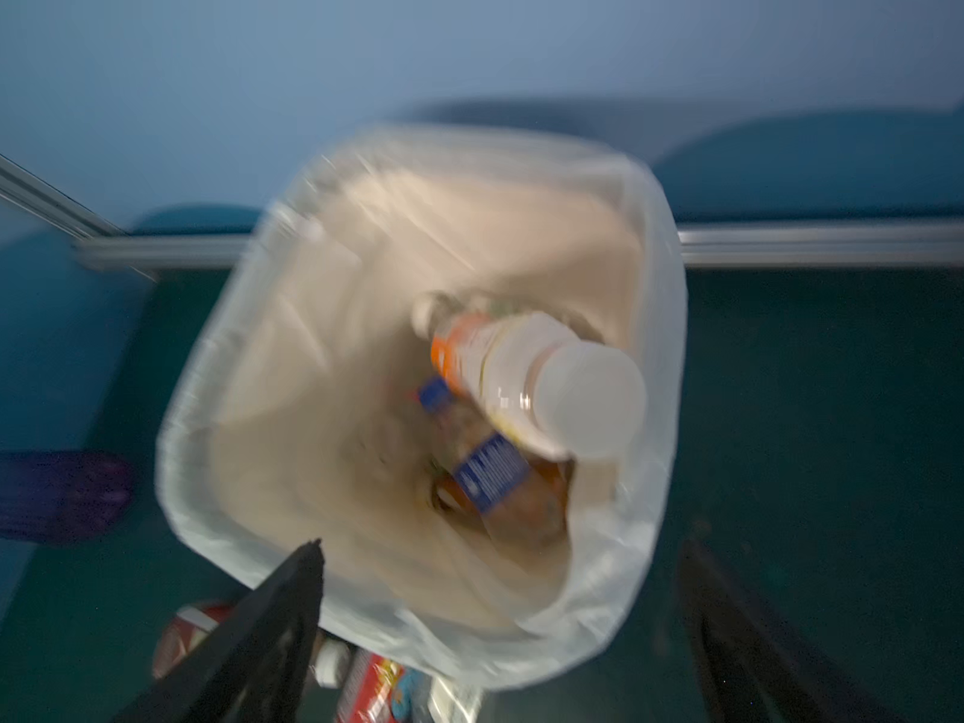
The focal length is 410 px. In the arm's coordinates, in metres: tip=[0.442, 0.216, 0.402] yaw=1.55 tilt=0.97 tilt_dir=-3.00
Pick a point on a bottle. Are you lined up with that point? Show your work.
Bottle: at (556, 387)
Where the gripper would land if lowered straight down: (569, 564)
Error right in the image ~ 0.016 m, ignoring height (the point only appears left of the landing spot because of the viewpoint)
Error up in the image ~ 0.062 m
Image right, in the arm's axes = (cos(yaw), sin(yaw)) = (cos(1.55), sin(1.55)) = (0.021, 1.000)
Image up, in the arm's axes = (-sin(yaw), cos(yaw)) = (-1.000, 0.021)
Move = error right * image right + error up * image up = 0.016 * (0.021, 1.000) + 0.062 * (-1.000, 0.021) = (-0.062, 0.017) m
Goal = tip + move = (0.442, 0.216) + (-0.062, 0.017) = (0.380, 0.233) m
Distance to move = sqrt((-0.062)**2 + 0.017**2) = 0.064 m
Lined up (within 0.02 m)? 0.064 >= 0.02, so no
